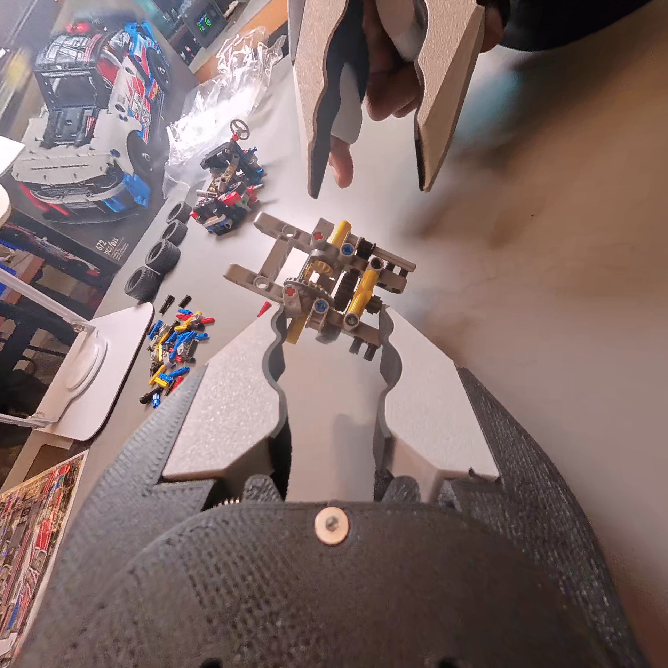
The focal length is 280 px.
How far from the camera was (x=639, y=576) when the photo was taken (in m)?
0.085

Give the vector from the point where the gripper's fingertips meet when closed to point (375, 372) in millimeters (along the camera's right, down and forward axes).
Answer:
(23, 36, 7)

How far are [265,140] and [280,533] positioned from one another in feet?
1.550

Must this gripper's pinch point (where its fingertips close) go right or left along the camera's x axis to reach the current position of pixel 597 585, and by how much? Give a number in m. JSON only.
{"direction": "right", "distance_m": 0.044}

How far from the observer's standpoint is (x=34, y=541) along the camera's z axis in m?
0.267

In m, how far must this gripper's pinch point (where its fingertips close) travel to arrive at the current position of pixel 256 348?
0.062

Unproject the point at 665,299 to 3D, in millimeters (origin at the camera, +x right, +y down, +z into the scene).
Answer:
(129, -14, 109)

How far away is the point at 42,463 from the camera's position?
33.2 centimetres

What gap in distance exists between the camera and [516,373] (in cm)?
12.4

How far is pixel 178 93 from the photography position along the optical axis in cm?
51.2

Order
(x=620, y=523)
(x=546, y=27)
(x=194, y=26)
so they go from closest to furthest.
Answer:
1. (x=620, y=523)
2. (x=546, y=27)
3. (x=194, y=26)

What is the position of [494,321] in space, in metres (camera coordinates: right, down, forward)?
(0.079, -0.006, 0.138)

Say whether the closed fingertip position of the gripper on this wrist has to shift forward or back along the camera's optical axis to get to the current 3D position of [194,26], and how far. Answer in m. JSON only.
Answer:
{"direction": "forward", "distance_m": 0.465}

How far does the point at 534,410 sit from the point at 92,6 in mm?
734

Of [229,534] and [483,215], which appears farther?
[483,215]

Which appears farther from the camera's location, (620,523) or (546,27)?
(546,27)

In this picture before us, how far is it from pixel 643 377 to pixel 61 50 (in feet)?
2.340

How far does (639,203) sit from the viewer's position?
127 mm

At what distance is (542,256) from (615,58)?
0.138m

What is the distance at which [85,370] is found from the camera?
352 millimetres

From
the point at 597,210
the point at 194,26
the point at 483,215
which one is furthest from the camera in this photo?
the point at 194,26

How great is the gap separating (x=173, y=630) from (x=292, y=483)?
12.6 cm

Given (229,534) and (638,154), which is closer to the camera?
(229,534)

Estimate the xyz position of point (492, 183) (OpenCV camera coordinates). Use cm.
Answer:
(9.7, -9.2, 17.2)

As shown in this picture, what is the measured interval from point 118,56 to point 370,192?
0.534 meters

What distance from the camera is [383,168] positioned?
0.233 m

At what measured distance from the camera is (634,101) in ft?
0.485
